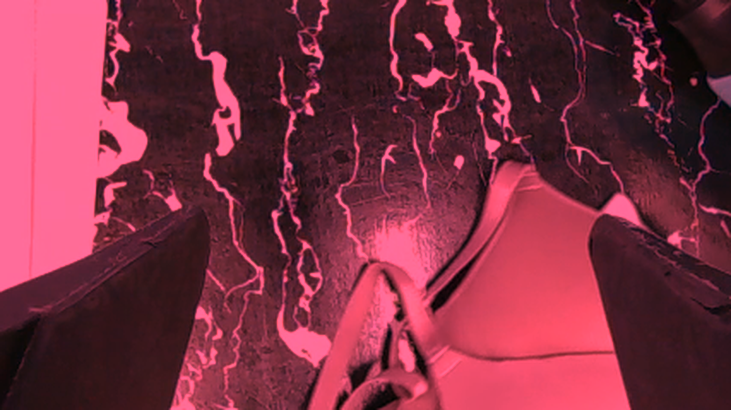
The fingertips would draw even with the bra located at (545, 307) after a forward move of 8.1 cm.
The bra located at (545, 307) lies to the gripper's right.
